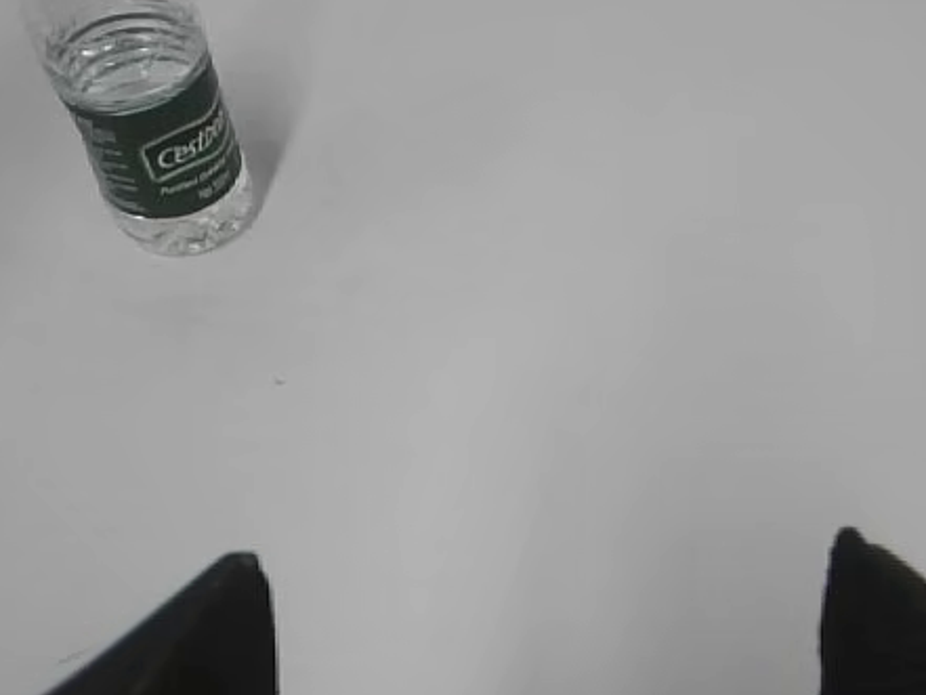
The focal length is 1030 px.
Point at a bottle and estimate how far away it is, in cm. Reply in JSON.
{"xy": [152, 112], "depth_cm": 36.9}
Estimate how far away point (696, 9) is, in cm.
52.9
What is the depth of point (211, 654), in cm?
9.9
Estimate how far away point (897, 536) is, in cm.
36.1
